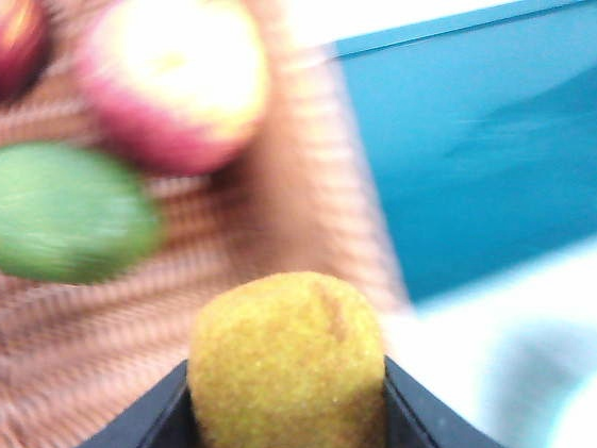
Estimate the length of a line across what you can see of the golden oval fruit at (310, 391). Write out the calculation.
Physical size ≈ 4.1 cm
Opposite edges: (191, 391), (382, 391)
Size in pixels = 382 - 191 = 191 px
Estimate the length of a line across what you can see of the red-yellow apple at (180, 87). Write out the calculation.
Physical size ≈ 7.3 cm
Opposite edges: (81, 87), (268, 87)
Size in pixels = 268 - 81 = 187 px
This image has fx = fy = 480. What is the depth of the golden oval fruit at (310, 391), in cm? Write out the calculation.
Distance from the camera = focal length × physical size / size in pixels = 480 × 4.1 / 191 = 10.3 cm
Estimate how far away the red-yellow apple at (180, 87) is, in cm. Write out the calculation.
Distance from the camera = focal length × physical size / size in pixels = 480 × 7.3 / 187 = 18.7 cm
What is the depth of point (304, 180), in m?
0.204
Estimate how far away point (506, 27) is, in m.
0.300
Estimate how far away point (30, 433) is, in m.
0.214
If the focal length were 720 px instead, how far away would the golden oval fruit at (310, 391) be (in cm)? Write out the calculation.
Distance from the camera = focal length × physical size / size in pixels = 720 × 4.1 / 191 = 15.5 cm
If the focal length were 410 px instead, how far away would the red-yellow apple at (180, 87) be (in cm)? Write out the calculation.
Distance from the camera = focal length × physical size / size in pixels = 410 × 7.3 / 187 = 16.0 cm
